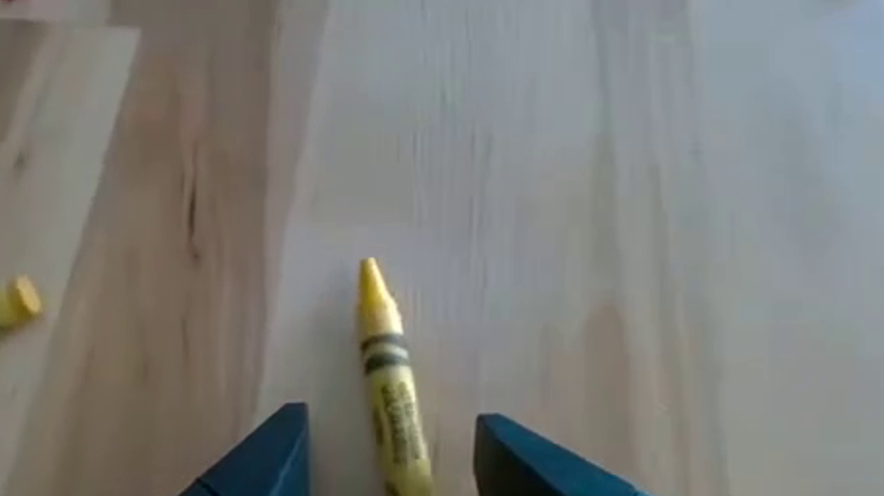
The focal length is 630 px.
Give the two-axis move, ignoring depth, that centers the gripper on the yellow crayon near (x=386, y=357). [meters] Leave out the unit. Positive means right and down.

-0.004, -0.010

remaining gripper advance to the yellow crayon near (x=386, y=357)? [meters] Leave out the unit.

0.011

